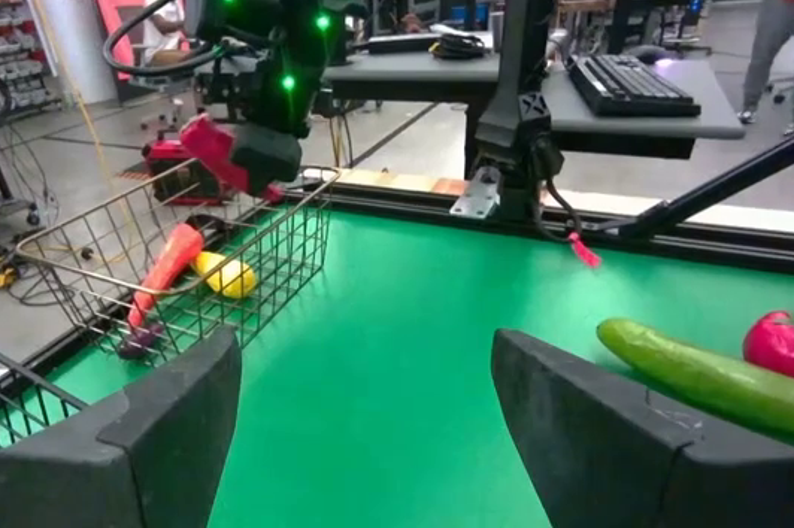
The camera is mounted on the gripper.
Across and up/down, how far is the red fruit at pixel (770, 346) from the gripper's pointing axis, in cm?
right by 32 centimetres / down by 12 centimetres

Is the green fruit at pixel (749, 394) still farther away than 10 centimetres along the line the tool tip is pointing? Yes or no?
yes

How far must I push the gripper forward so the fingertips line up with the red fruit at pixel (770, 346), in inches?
9 inches

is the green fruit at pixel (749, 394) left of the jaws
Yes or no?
no

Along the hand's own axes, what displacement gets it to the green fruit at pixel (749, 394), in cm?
right by 29 centimetres / down by 15 centimetres / forward by 19 centimetres

